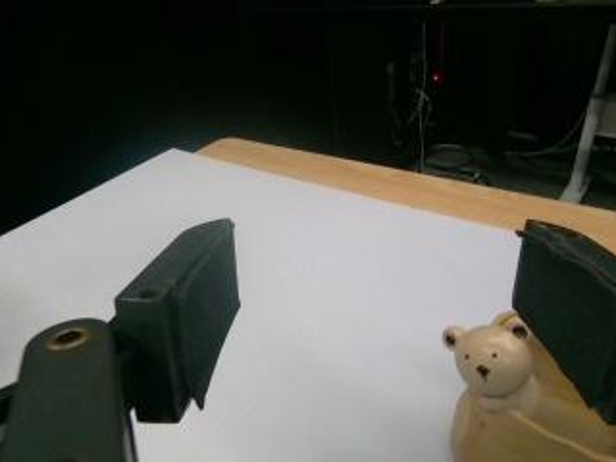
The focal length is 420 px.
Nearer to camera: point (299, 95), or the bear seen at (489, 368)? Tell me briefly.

Closer: the bear seen at (489, 368)

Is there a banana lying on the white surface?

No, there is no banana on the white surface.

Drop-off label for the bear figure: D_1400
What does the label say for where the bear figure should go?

The drop-off label for the bear figure is D_1400.

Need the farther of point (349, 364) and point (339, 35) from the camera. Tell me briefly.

Point (339, 35) is farther.

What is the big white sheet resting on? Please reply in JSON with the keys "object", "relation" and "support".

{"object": "white sheet", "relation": "on", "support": "wooden table"}

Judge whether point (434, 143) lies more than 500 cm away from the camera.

nope

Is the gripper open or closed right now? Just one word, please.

Open

